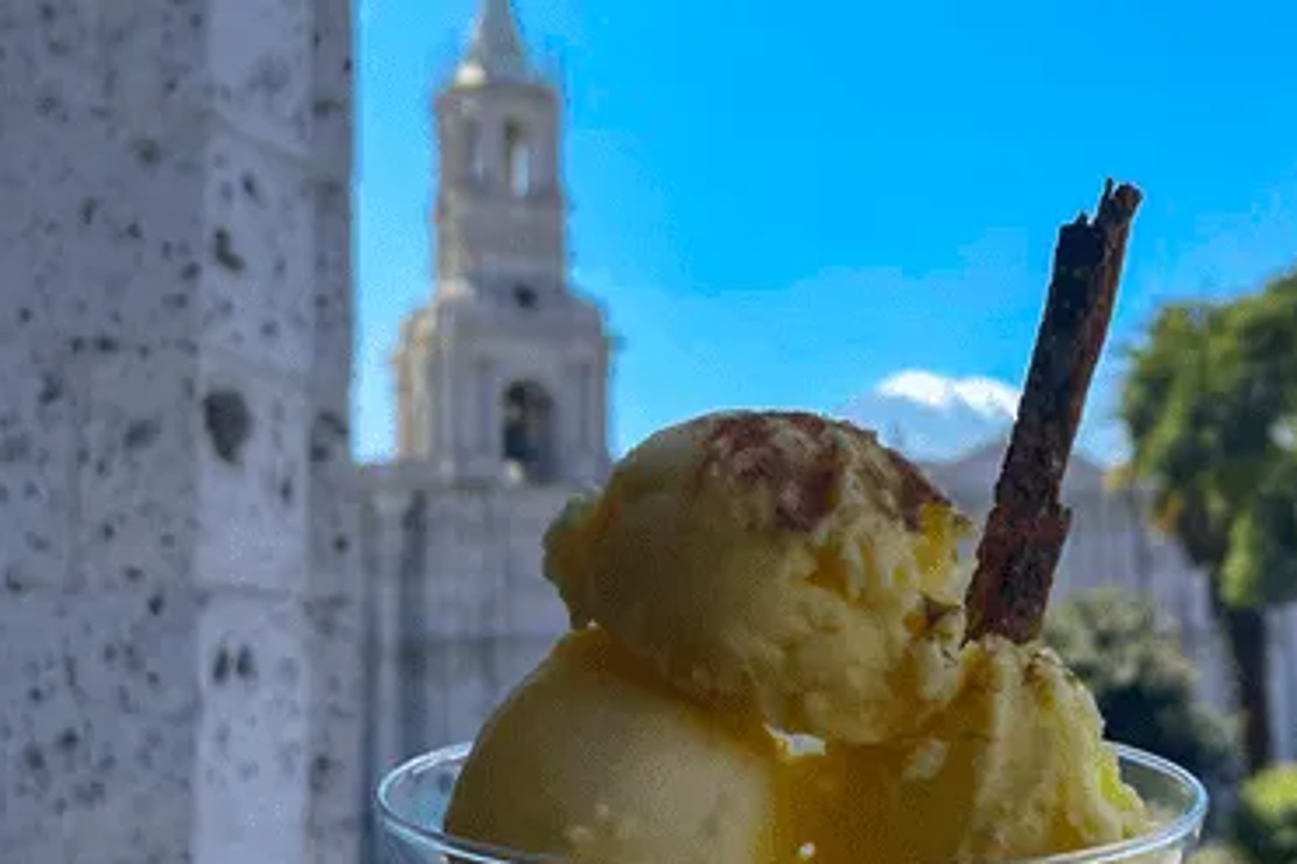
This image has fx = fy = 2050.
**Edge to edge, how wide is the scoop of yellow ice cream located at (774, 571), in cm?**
5.5 centimetres

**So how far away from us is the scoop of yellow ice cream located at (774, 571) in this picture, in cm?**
27.1 centimetres

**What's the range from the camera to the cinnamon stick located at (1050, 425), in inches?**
10.9 inches

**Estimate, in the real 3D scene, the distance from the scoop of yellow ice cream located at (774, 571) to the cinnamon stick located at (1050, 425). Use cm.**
4.2 centimetres

